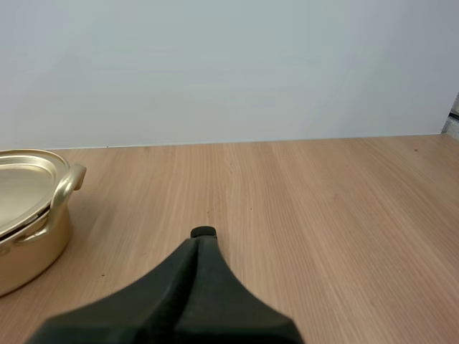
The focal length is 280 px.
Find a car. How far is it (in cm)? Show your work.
Location: (203, 231)
Endpoints: (191, 231), (216, 232)
Apparent size = √((216 − 191)² + (232 − 231)²) = 25 px
Actual size ≈ 2.6 cm
Depth = focal length × actual size / apparent size = 280 × 2.6 / 25 = 29.1 cm
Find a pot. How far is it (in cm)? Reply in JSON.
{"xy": [29, 215], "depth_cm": 22.4}
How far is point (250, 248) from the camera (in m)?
0.287
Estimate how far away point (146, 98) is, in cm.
44.0
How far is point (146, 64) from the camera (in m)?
0.412
